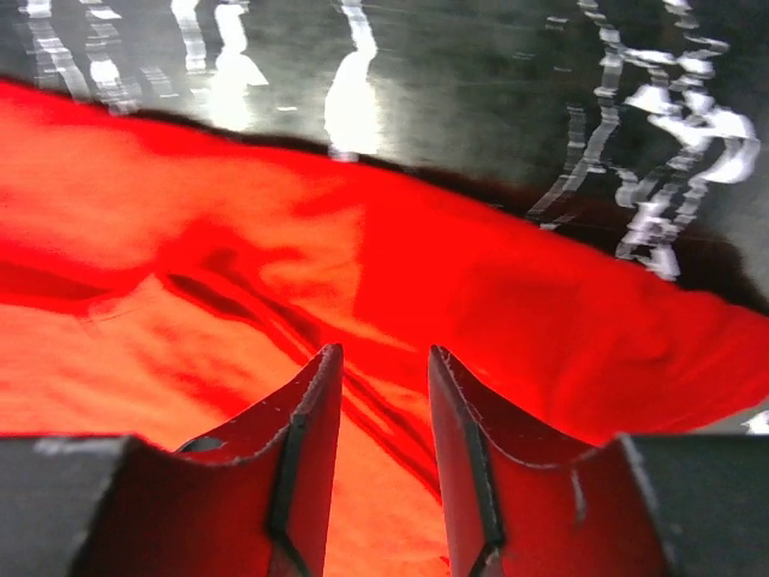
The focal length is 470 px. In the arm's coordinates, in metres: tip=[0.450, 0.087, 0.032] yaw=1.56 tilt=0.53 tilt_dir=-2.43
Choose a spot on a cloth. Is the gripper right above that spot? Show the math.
Cloth: at (183, 263)
Going straight down, the gripper lands at: (398, 332)
Gap right in the image: about -0.092 m
Gap up in the image: about 0.010 m
Image right, in the arm's axes = (cos(yaw), sin(yaw)) = (cos(1.56), sin(1.56)) = (0.011, 1.000)
Image up, in the arm's axes = (-sin(yaw), cos(yaw)) = (-1.000, 0.011)
Move = gap right * image right + gap up * image up = -0.092 * (0.011, 1.000) + 0.010 * (-1.000, 0.011) = (-0.011, -0.092) m
Target = tip + move = (0.450, 0.087) + (-0.011, -0.092) = (0.439, -0.005) m
Length of the move = sqrt((-0.011)^2 + (-0.092)^2) = 0.093 m
Lined up (within 0.02 m)? 0.093 >= 0.02, so no
